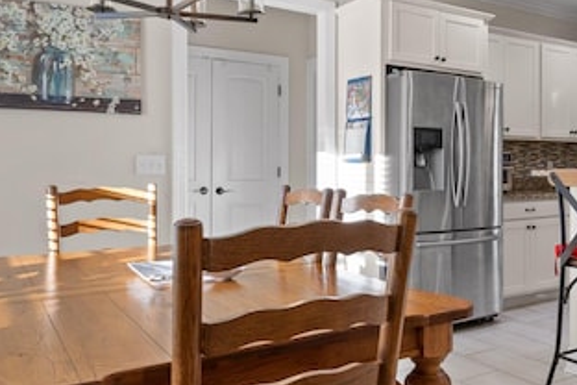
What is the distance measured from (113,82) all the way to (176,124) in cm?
42

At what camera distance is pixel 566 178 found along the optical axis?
8.00 feet

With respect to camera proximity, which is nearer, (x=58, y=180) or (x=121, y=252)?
(x=121, y=252)

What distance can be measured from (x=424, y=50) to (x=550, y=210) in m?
1.85

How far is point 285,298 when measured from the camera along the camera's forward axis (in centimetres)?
163

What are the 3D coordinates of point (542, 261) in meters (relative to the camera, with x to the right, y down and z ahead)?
(2.11, 0.59, 4.71)

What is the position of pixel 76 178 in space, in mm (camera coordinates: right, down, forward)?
(-1141, -86, 3647)

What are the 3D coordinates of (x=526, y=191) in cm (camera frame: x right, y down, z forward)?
(218, 0, 522)

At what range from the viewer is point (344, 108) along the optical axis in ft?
14.1

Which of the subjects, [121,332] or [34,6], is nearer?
[121,332]

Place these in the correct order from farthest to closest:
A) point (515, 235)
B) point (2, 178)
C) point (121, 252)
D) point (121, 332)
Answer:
point (515, 235)
point (2, 178)
point (121, 252)
point (121, 332)

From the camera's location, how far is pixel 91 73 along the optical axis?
365 centimetres

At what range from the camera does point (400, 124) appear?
3.88m

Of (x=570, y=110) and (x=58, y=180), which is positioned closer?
(x=58, y=180)

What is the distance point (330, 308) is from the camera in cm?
111

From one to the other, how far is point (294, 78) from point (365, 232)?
481 centimetres

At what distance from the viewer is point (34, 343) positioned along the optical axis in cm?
134

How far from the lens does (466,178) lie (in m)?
4.04

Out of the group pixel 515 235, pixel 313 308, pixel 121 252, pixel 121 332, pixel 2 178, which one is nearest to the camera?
pixel 313 308

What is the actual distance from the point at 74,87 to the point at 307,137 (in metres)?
2.63

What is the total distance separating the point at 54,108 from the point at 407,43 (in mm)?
2172

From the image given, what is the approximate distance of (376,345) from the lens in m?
1.30

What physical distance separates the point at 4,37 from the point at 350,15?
208 cm
